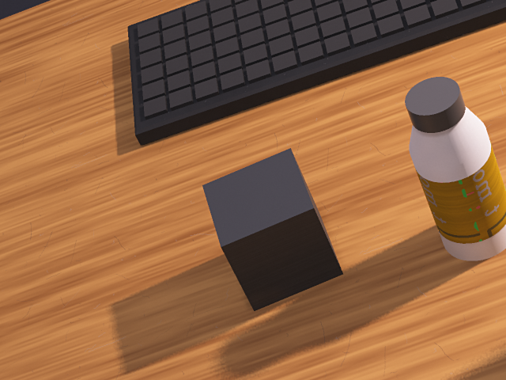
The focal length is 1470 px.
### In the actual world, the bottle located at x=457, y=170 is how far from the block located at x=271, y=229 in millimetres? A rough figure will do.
113

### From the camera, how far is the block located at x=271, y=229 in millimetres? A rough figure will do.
835

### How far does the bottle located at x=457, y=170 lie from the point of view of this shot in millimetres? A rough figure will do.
793

